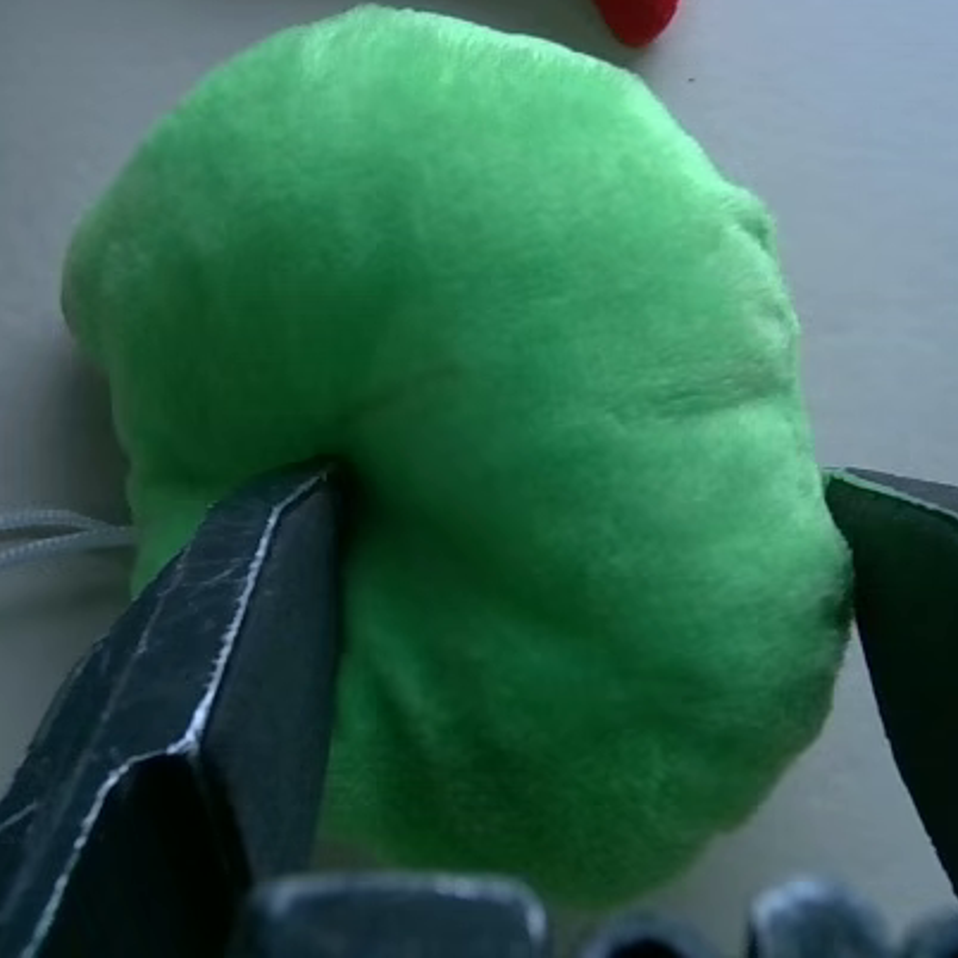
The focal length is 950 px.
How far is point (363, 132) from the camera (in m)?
0.091
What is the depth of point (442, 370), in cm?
8.7
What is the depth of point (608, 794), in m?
0.083
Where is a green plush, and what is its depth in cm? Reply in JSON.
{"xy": [420, 249], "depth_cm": 8.8}
